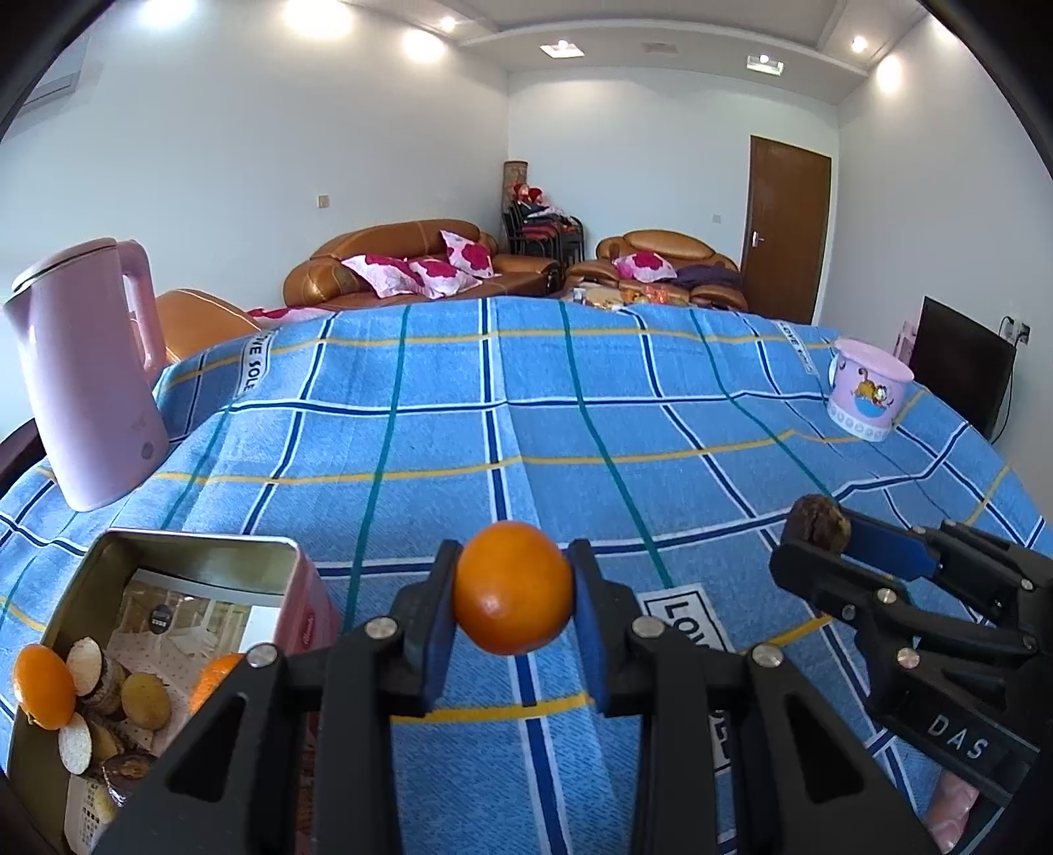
what depth is the orange fruit located at (x=513, y=583) at
Round it. 4 inches or so.
Does the orange fruit located at (x=513, y=583) surpass 3 inches in width? (yes/no) No.
